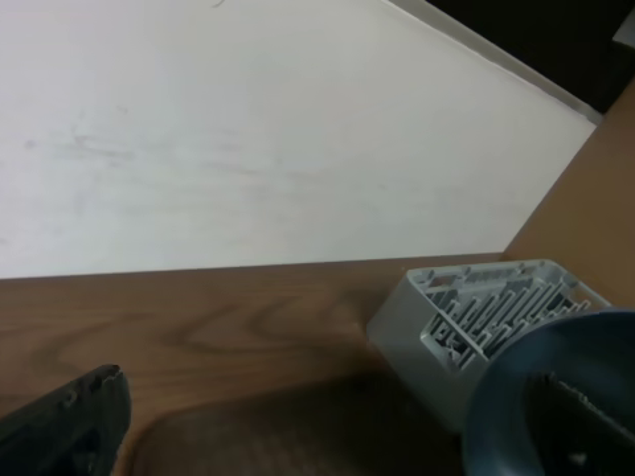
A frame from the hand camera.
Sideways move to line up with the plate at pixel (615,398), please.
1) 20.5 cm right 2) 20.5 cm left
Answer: 1
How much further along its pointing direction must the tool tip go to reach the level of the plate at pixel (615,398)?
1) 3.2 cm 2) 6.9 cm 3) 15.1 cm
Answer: 3
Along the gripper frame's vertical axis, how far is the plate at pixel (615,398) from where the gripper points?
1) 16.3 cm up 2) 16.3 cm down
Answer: 2
